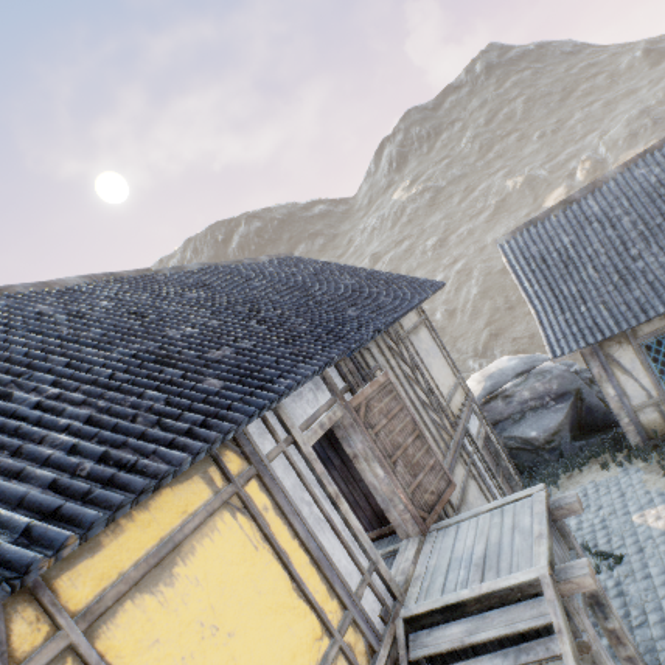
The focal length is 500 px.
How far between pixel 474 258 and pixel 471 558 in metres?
54.5

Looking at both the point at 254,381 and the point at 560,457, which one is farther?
the point at 560,457

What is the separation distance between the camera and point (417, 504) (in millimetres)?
6804

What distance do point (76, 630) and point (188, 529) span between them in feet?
3.47

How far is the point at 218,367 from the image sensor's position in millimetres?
5178

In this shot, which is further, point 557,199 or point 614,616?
point 557,199

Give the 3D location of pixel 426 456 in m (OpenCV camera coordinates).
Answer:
(1.46, 1.92, 7.41)

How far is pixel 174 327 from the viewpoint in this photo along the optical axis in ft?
21.1

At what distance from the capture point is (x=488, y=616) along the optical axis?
4600 millimetres

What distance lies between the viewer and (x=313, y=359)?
5.80 metres

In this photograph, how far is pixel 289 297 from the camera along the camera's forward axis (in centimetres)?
923

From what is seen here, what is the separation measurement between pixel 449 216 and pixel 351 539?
74.2 metres

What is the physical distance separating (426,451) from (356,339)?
218cm

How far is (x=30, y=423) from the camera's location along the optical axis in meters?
3.77

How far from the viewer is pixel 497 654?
433 centimetres

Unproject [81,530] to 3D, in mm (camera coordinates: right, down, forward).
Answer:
(-1325, 1065, 2672)

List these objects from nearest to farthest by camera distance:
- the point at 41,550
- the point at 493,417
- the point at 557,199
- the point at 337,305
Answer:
the point at 41,550
the point at 337,305
the point at 493,417
the point at 557,199

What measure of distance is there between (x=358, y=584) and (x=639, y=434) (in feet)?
30.0

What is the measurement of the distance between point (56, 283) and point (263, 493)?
5107mm

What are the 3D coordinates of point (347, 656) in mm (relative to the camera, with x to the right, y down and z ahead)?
(140, 3093, 4424)

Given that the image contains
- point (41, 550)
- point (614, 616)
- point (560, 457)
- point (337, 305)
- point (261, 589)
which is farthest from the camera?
point (560, 457)

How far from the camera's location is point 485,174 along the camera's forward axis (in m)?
80.6

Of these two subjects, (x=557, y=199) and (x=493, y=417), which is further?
(x=557, y=199)
